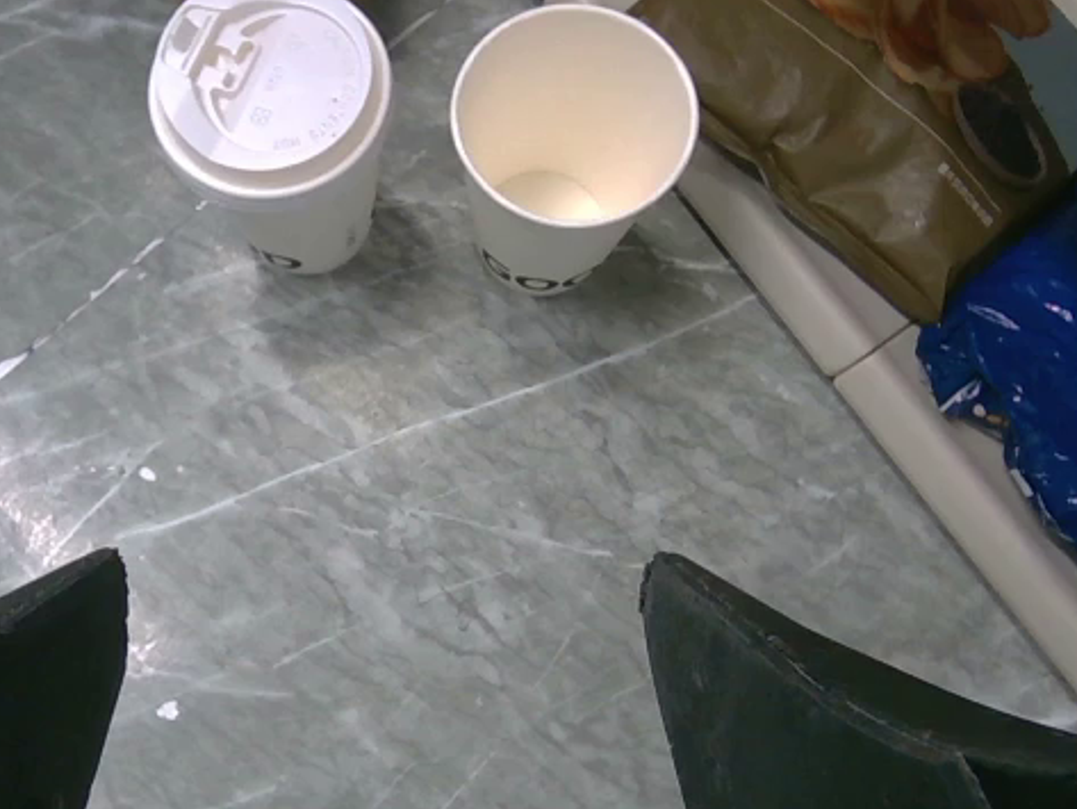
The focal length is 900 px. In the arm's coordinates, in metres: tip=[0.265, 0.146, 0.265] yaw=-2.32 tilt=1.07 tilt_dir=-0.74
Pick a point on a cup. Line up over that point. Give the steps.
Cup: pixel (272, 71)
Where the gripper would land: (426, 611)
Gap right in the image ≈ -0.052 m
Gap up in the image ≈ 0.188 m
Image right, in the arm's axes = (cos(yaw), sin(yaw)) = (cos(-2.32), sin(-2.32)) = (-0.681, -0.732)
Image up, in the arm's axes = (-sin(yaw), cos(yaw)) = (0.732, -0.681)
Move = gap right · image right + gap up · image up = -0.052 · (-0.681, -0.732) + 0.188 · (0.732, -0.681) = (0.173, -0.090) m
Goal = tip + move = (0.265, 0.146) + (0.173, -0.090) = (0.438, 0.056) m
Distance to move = √(0.173² + (-0.090)²) = 0.195 m
Lined up before moving (within 0.02 m)? 0.195 ≥ 0.02, so no
